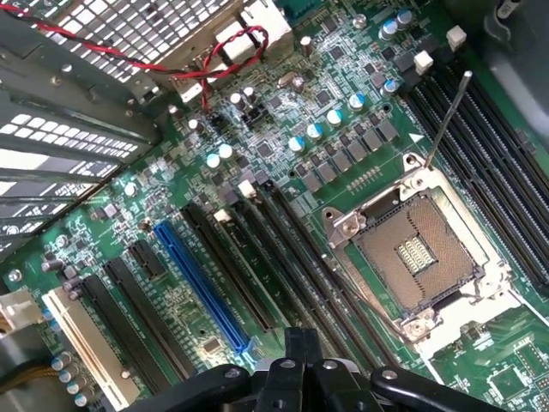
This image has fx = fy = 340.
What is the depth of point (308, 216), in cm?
20.3
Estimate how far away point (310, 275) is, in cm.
20.0
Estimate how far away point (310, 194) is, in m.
0.20
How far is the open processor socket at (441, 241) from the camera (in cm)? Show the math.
Real size ~ 6.4 cm
Edge pixels: (383, 283), (474, 219)
Size in pixels = sqrt((474 - 383)**2 + (283 - 219)**2) = 111 px
Distance = focal length * real size / size in pixels = 340 * 6.4 / 111 = 19.6 cm
